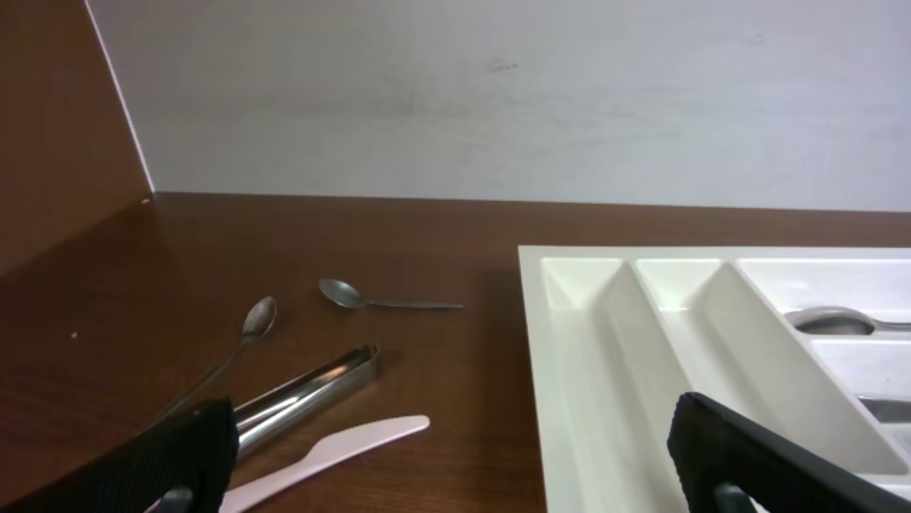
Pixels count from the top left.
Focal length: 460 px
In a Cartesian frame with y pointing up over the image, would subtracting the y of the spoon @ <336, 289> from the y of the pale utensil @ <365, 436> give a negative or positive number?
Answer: negative
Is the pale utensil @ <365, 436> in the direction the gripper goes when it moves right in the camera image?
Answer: no
